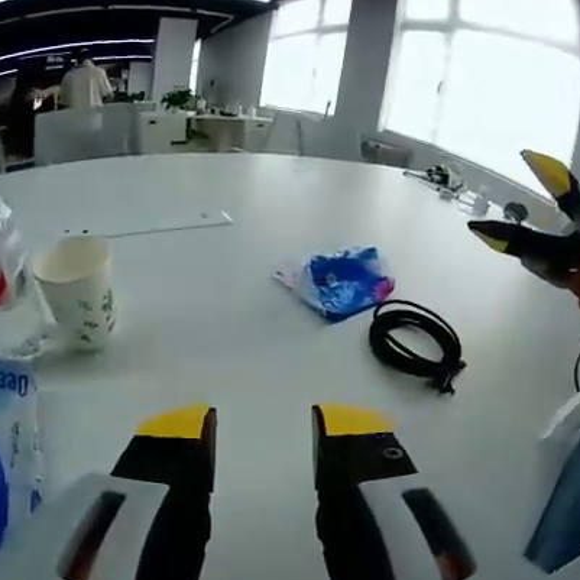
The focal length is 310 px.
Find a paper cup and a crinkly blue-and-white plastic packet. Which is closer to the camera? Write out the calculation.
Paper cup: pixel (73, 269), depth ~ 19.3 cm
Crinkly blue-and-white plastic packet: pixel (339, 284), depth ~ 35.6 cm
Depths: 19.3 < 35.6
Closer: paper cup
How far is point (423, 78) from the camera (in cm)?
194.7
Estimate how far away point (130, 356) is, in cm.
23.3
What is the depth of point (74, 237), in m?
0.228
